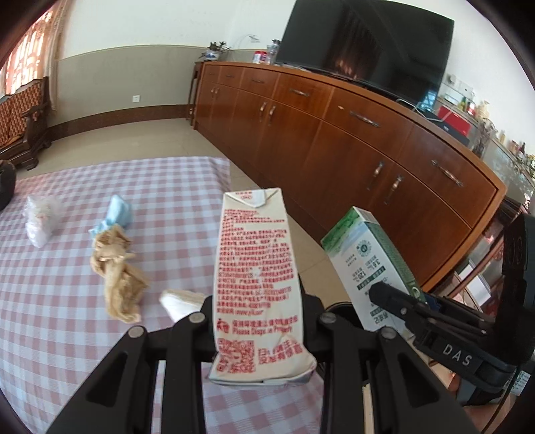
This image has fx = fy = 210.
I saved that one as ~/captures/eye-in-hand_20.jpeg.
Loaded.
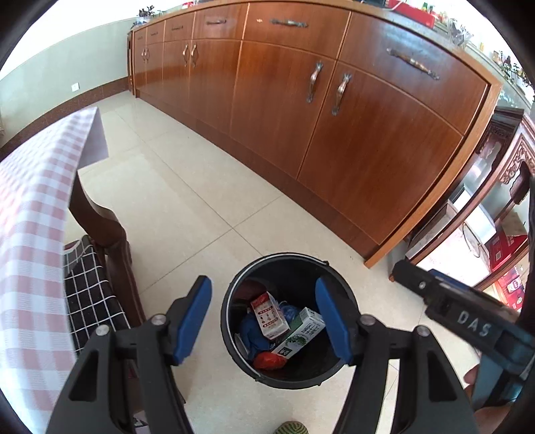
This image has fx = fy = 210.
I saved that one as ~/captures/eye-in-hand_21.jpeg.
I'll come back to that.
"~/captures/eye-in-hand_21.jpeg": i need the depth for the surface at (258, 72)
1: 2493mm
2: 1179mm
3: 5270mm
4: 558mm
4: 558mm
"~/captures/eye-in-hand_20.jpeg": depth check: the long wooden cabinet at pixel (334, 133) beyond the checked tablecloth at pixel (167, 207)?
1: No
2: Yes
2: Yes
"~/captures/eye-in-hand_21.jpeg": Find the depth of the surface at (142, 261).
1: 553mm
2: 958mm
1: 553mm
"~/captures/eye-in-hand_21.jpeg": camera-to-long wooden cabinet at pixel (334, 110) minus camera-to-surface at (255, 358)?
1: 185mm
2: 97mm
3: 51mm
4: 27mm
2: 97mm
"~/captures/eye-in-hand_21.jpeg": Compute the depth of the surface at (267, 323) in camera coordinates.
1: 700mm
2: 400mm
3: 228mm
2: 400mm
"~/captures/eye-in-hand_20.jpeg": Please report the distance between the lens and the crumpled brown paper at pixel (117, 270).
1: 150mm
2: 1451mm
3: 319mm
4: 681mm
1: 150mm
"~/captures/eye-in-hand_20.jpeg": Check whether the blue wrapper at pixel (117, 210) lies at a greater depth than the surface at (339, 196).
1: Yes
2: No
2: No
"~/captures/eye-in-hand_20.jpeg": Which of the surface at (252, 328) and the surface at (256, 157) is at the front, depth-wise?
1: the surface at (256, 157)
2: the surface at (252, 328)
2: the surface at (252, 328)
